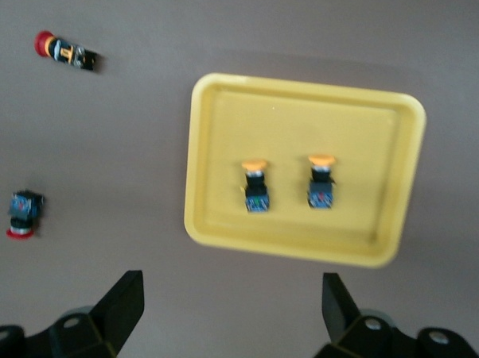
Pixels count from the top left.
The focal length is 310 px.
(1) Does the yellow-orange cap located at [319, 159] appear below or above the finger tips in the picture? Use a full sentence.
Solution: The yellow-orange cap located at [319, 159] appears above the finger tips in the picture.
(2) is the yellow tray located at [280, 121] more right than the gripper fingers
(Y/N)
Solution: Y.
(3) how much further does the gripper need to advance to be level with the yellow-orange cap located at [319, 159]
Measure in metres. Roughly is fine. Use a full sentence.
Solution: Moving straight along its axis, the tool tip reaches the level of the yellow-orange cap located at [319, 159] after 0.30 metres.
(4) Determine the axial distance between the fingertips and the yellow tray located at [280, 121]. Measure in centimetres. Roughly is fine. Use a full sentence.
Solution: Looking down the gripper's axis, the fingertips are behind the yellow tray located at [280, 121] by 32 centimetres.
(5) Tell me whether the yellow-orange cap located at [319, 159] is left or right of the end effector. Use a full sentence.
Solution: Horizontally, the yellow-orange cap located at [319, 159] is offset from the gripper to the right.
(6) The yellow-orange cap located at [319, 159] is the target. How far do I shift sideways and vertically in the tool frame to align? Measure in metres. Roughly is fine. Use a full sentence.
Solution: Aligning the claw with the yellow-orange cap located at [319, 159] in the gripper's own frame takes 0.11 metres to the right and 0.04 metres up.
